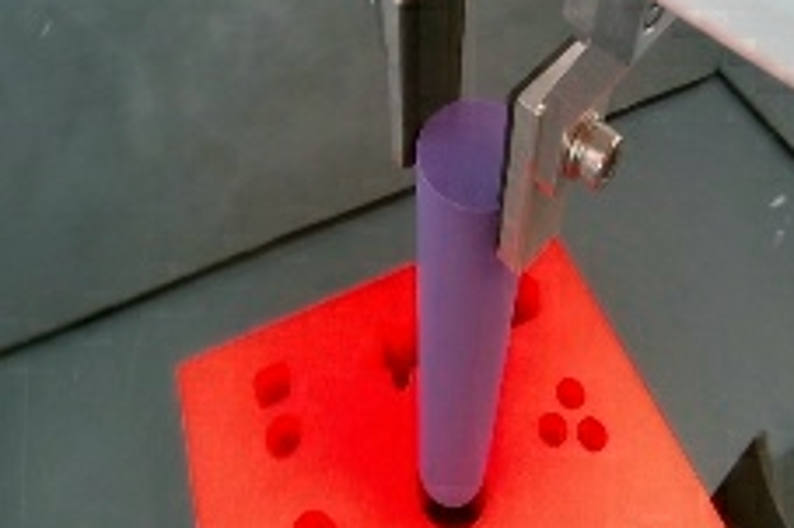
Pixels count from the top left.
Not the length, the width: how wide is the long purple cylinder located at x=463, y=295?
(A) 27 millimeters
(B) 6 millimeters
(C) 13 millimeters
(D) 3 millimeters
(A)

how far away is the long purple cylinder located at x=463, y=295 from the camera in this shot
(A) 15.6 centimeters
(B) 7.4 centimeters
(A)

